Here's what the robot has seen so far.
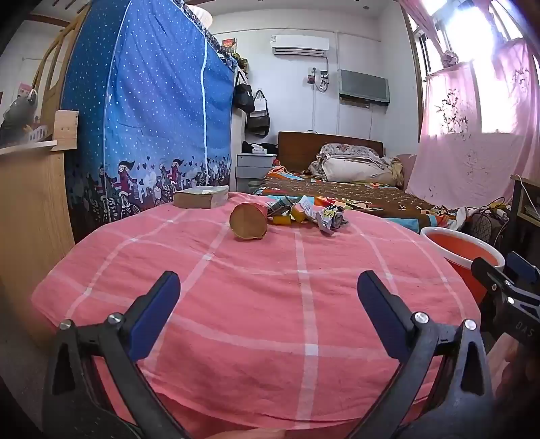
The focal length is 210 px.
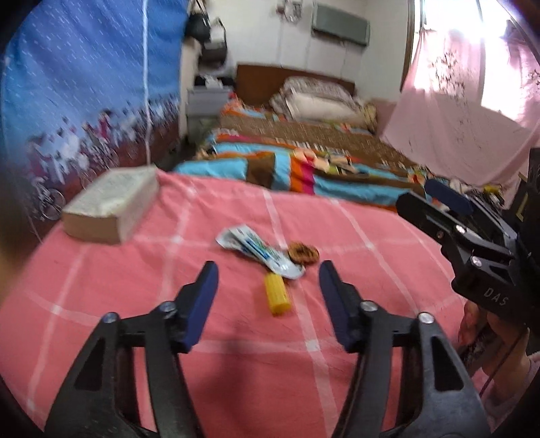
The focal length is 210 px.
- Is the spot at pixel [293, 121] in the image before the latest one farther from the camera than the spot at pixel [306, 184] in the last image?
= Yes.
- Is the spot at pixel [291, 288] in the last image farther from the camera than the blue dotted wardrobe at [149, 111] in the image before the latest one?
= No.
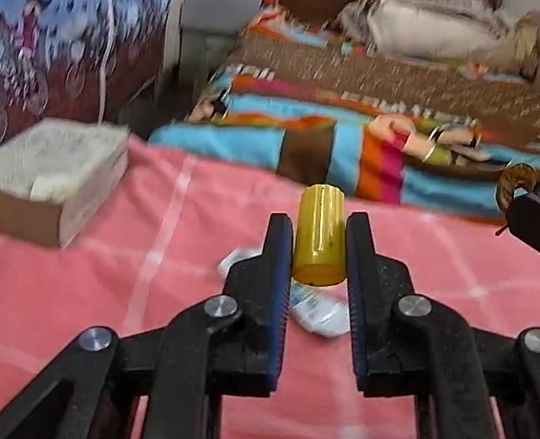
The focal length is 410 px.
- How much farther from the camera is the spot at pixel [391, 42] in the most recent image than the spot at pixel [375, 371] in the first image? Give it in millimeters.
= 1596
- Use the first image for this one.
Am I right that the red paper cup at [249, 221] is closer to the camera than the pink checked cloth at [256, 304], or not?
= No.
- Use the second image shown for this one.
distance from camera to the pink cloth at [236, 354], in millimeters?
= 108
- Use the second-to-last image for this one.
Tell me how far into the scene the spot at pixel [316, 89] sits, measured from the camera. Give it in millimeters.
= 1681
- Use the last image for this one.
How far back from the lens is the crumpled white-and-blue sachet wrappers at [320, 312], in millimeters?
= 217
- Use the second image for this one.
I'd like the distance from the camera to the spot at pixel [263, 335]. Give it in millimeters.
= 122
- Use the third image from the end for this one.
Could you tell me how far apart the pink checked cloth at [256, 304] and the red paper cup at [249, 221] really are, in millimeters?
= 133
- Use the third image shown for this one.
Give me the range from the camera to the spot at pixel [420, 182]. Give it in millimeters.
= 591
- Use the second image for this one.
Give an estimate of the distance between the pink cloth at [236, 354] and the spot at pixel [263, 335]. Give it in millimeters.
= 23
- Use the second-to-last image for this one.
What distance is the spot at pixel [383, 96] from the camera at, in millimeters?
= 1617
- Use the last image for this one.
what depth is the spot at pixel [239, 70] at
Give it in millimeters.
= 1016
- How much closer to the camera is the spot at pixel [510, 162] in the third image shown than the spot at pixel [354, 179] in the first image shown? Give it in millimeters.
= 1300
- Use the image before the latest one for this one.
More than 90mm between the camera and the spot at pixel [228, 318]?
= Yes.
